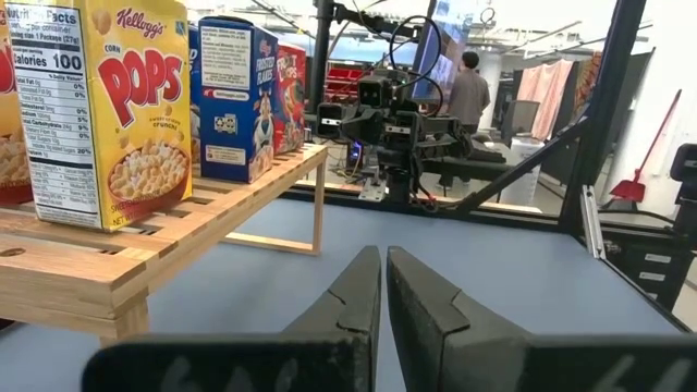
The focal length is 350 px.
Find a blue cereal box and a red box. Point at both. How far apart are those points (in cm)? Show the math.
Blue cereal box: pixel (237, 47), depth ≈ 25.3 cm
Red box: pixel (289, 92), depth ≈ 37.3 cm
Gap across the image ≈ 1.6 cm
Depth gap = 37.3 - 25.3 = 12.0 cm
Straight-line distance = √(gap across the image² + depth gap²) = √(1.6² + 12.0²) = 12.1 cm
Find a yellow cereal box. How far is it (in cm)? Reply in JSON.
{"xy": [100, 49], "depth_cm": 15.3}
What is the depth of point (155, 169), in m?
0.198
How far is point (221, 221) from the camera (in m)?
0.221
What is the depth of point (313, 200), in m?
0.783
